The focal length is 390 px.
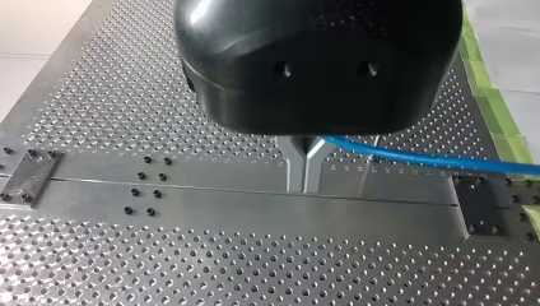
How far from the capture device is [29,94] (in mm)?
666

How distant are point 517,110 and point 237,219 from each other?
51.7cm

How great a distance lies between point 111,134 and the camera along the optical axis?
611 millimetres

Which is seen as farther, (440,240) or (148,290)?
(440,240)

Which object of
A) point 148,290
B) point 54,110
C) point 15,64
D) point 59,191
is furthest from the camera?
point 15,64

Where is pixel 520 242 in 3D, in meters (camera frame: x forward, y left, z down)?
(0.498, -0.315, 0.100)

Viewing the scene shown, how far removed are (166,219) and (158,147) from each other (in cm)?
13.5

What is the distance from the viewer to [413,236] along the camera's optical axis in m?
0.502

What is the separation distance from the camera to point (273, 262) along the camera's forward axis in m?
0.475

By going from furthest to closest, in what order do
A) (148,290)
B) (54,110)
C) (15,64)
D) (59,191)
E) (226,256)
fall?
(15,64), (54,110), (59,191), (226,256), (148,290)

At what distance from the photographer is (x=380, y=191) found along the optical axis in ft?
1.797

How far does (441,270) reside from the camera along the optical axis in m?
0.471

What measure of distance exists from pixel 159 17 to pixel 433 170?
0.640 metres

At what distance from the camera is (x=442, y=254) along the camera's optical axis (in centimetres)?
48.6

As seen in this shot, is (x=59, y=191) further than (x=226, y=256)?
Yes

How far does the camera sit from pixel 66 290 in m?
0.448

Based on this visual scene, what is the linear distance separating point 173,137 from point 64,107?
202mm

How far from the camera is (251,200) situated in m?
0.533

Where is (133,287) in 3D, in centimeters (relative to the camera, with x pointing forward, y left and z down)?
(45.1, 16.4, 14.2)

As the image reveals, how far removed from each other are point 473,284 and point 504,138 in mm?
279

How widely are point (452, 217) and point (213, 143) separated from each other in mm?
360

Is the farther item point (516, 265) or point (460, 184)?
point (460, 184)

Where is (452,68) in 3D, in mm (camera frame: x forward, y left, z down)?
(738, -338, -184)
